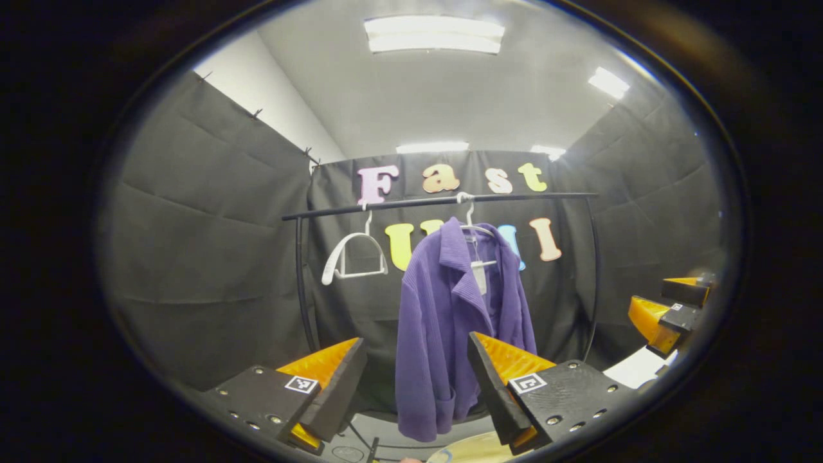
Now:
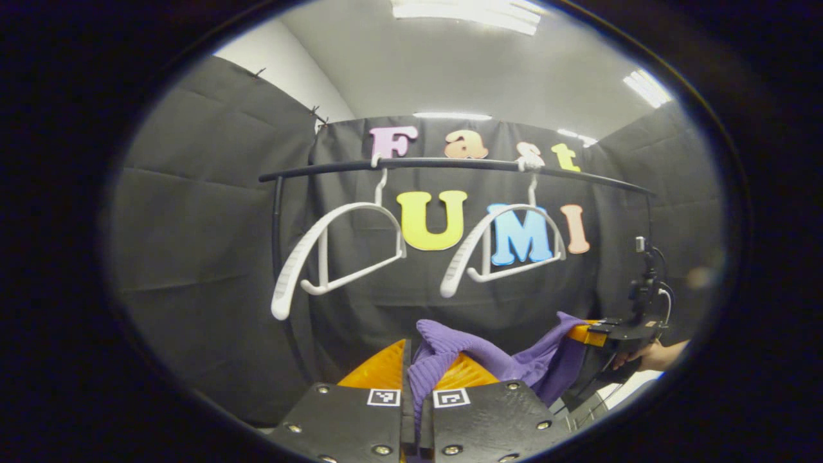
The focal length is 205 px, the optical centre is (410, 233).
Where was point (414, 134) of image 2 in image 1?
[395, 172]
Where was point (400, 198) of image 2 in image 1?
[387, 230]
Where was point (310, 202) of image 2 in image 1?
[312, 237]
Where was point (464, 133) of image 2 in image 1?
[438, 167]
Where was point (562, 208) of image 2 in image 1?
[530, 223]
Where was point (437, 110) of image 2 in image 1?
[417, 141]
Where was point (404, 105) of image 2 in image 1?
[388, 140]
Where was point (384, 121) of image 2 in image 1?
[369, 161]
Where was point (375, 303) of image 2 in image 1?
[373, 319]
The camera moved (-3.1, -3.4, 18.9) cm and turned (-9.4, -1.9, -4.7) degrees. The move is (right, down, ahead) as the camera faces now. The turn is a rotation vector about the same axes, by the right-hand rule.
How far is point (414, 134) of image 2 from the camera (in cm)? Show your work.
Match in image 1: (395, 172)
Lens distortion: too large to triangulate
Depth ≈ 108.1 cm
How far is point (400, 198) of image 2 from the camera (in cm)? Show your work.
Match in image 1: (387, 230)
Lens distortion: small
Corrected for the turn = (387, 230) rotated by (9.4, 1.9, 4.7) degrees = (395, 194)
Parallax in x = 395 − 400 = -5 px, too small to triangulate
Depth ≈ 99.5 cm
